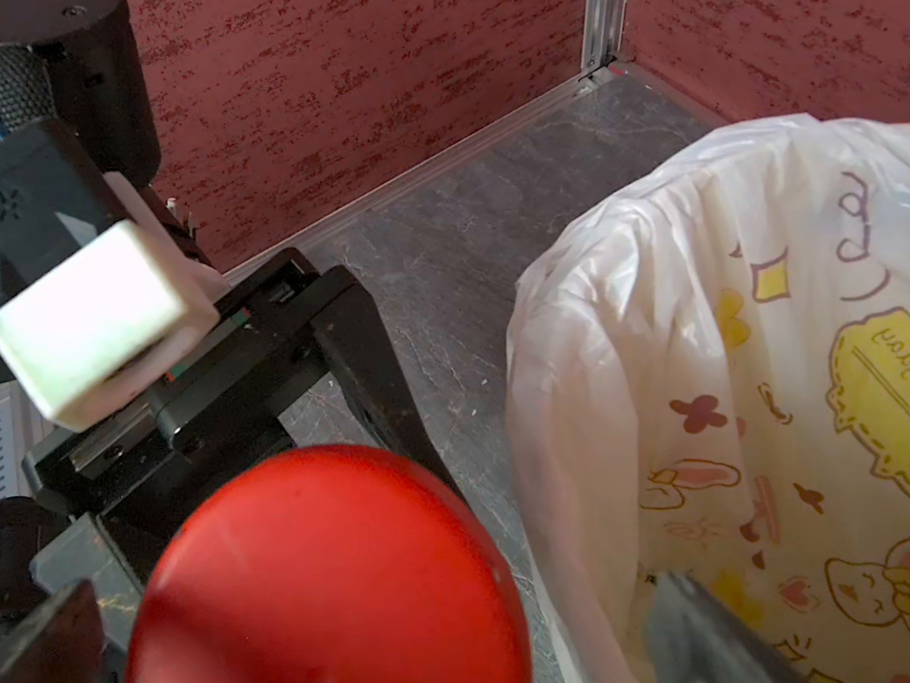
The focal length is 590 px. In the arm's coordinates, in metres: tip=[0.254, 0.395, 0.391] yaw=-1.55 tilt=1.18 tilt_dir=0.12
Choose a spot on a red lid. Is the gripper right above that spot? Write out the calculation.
Red lid: at (330, 646)
Going straight down, the gripper lands at: (372, 618)
Error right in the picture ≈ -0.006 m
Error up in the picture ≈ -0.005 m
Picture right, in the arm's axes = (cos(yaw), sin(yaw)) = (cos(-1.55), sin(-1.55)) = (0.021, -1.000)
Picture up, in the arm's axes = (-sin(yaw), cos(yaw)) = (1.000, 0.021)
Move = error right × picture right + error up × picture up = -0.006 × (0.021, -1.000) + (-0.005) × (1.000, 0.021) = (-0.005, 0.006) m
Goal = tip + move = (0.254, 0.395) + (-0.005, 0.006) = (0.249, 0.401) m
Length of the move = √((-0.005)² + 0.006²) = 0.008 m
Lined up (within 0.02 m)? 0.008 < 0.02, so yes
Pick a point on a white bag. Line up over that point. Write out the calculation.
White bag: at (858, 398)
Going straight down, the gripper lands at: (372, 618)
Error right in the picture ≈ 0.188 m
Error up in the picture ≈ 0.117 m
Picture right, in the arm's axes = (cos(yaw), sin(yaw)) = (cos(-1.55), sin(-1.55)) = (0.021, -1.000)
Picture up, in the arm's axes = (-sin(yaw), cos(yaw)) = (1.000, 0.021)
Move = error right × picture right + error up × picture up = 0.188 × (0.021, -1.000) + 0.117 × (1.000, 0.021) = (0.121, -0.186) m
Goal = tip + move = (0.254, 0.395) + (0.121, -0.186) = (0.375, 0.209) m
Length of the move = √(0.121² + (-0.186)²) = 0.222 m
Already lined up (within 0.02 m)? 0.222 ≥ 0.02, so no
